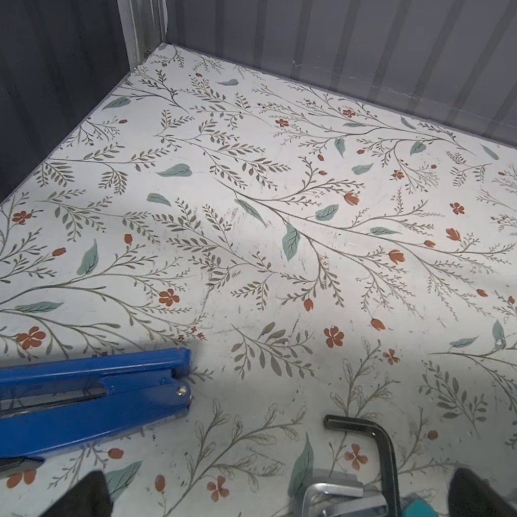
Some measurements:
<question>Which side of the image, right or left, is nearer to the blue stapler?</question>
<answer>left</answer>
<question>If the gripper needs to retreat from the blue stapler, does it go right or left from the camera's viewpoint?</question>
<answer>right</answer>
